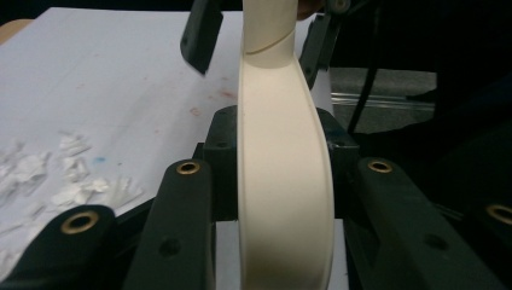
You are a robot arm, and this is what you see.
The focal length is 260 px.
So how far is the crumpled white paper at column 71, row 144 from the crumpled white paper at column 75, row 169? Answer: Roughly 1.5 inches
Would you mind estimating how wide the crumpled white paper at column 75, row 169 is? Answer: Roughly 0.9 inches
